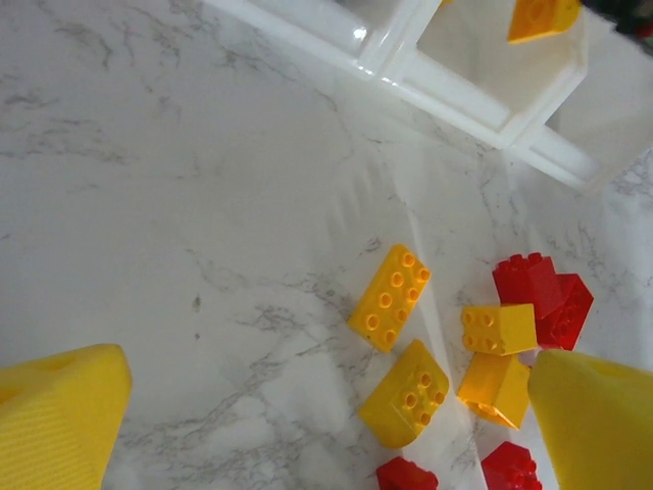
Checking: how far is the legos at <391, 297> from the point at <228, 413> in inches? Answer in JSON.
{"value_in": 4.5}
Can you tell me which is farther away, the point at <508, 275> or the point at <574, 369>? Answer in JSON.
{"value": "point at <508, 275>"}
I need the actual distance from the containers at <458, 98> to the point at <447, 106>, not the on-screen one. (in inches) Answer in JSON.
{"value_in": 0.3}
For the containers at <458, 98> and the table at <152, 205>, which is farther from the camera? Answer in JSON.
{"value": "containers"}
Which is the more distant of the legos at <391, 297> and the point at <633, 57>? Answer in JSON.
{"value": "point at <633, 57>"}
